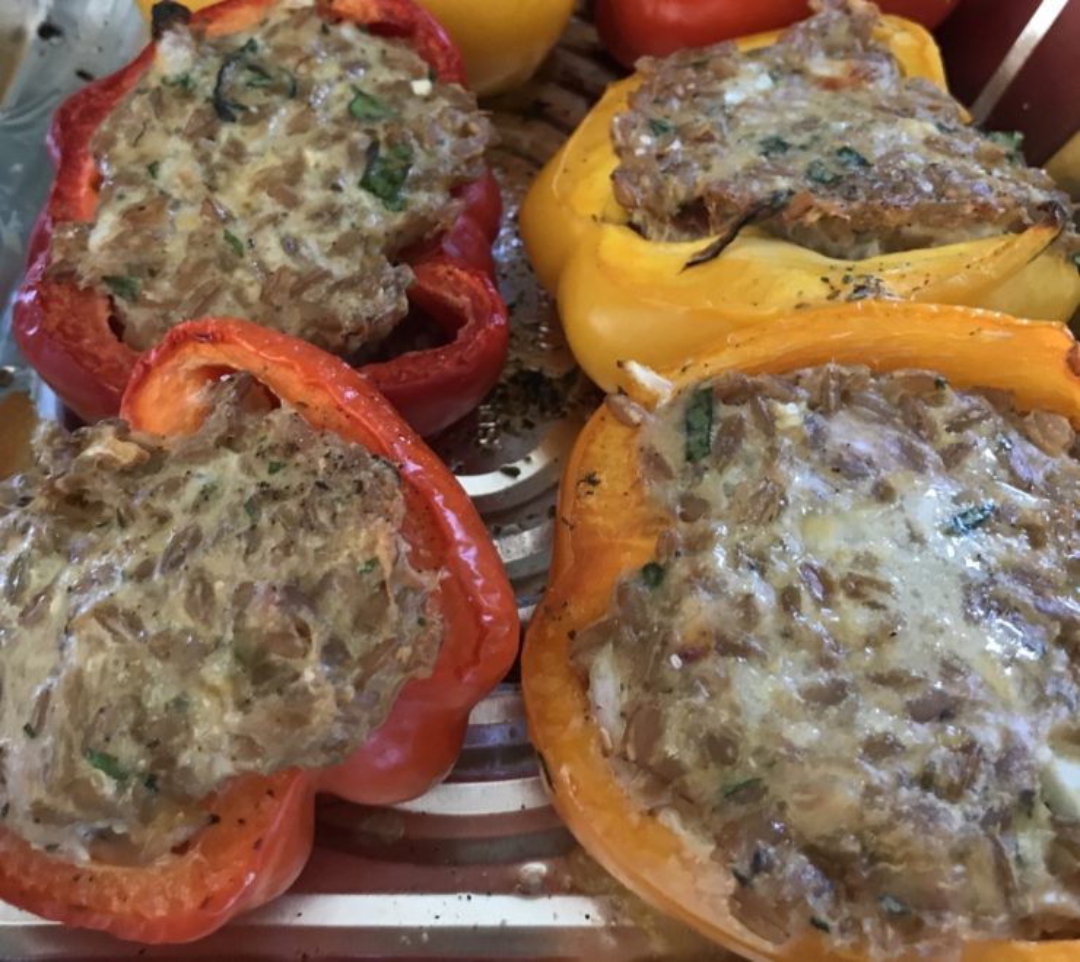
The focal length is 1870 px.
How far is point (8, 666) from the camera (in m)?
0.27
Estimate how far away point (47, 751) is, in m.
0.26
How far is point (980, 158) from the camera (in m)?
0.31
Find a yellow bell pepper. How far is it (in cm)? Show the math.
Position in the image: (753, 266)
Opposite edges: (530, 257), (1064, 257)
Apparent size = 1064 - 530 = 534 px
Actual size ≈ 8.8 cm
Depth = focal length * actual size / apparent size = 1870 * 8.8 / 534 = 30.8 cm
